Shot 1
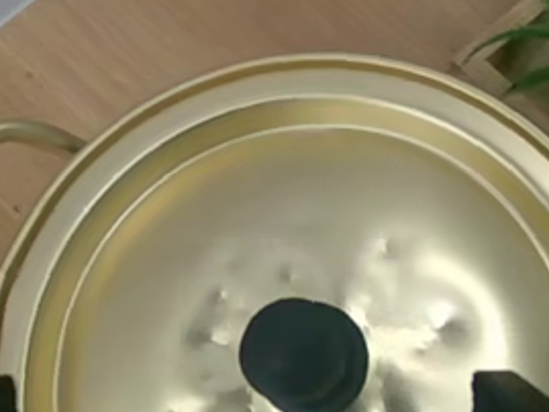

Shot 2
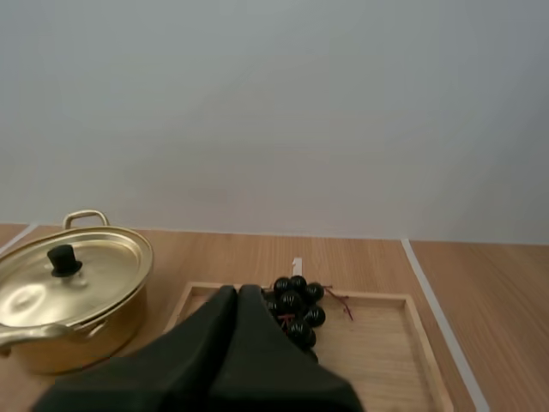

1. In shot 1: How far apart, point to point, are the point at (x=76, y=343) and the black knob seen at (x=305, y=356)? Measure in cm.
7.2 centimeters
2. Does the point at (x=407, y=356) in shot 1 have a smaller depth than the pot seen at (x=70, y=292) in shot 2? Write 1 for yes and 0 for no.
1
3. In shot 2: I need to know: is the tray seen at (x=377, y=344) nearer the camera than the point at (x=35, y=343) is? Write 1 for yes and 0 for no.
0
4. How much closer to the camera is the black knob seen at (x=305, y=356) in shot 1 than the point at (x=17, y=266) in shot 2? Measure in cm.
18.5 centimeters
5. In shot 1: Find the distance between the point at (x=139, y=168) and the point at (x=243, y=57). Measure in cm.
10.4 centimeters
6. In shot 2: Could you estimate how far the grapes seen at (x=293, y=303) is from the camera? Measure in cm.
30.8 centimeters
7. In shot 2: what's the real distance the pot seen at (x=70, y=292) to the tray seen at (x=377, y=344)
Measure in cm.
30.4 centimeters
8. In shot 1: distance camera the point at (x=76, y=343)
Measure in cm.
21.2 centimeters
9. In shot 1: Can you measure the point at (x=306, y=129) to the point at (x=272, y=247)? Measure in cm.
3.6 centimeters
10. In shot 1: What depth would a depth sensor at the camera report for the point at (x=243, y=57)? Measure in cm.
30.9 centimeters
